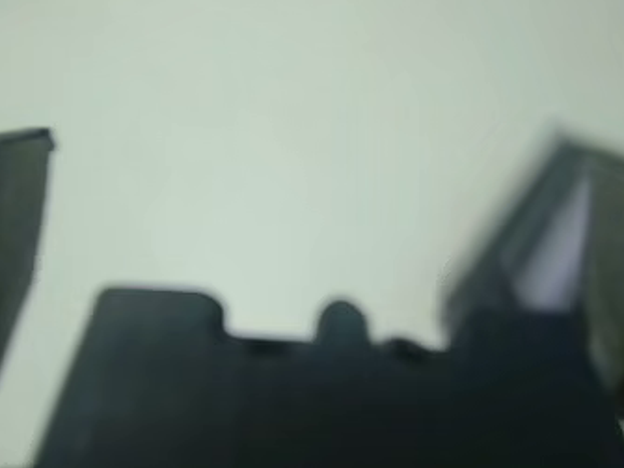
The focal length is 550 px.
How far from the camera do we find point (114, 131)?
0.345m

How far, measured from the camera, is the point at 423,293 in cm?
24.5

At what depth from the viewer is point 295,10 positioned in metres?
0.439

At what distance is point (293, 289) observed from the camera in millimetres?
251

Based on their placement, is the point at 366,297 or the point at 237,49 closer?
the point at 366,297

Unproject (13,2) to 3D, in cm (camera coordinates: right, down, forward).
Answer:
(-27.8, -21.6, 49.4)

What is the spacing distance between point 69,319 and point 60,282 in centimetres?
2.5

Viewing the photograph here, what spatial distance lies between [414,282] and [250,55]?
0.232 m

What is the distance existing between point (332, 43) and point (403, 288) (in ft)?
0.741

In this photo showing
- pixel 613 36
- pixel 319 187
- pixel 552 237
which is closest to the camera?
pixel 552 237

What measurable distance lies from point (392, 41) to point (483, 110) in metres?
0.103

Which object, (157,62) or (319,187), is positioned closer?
(319,187)

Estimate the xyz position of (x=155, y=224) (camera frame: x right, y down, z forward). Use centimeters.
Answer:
(-8.2, -0.5, 28.6)

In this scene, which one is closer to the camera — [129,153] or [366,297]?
[366,297]

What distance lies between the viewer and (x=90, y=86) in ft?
1.259

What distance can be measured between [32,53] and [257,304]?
321 millimetres

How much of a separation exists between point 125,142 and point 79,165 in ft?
0.100

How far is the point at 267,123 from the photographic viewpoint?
33.8 centimetres

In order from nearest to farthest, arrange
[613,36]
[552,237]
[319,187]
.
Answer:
[552,237], [319,187], [613,36]

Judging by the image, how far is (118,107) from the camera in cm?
36.5

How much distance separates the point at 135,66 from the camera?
1.309ft

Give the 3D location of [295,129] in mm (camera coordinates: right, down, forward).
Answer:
(-10, -64, 333)

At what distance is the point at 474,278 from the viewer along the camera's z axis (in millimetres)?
221
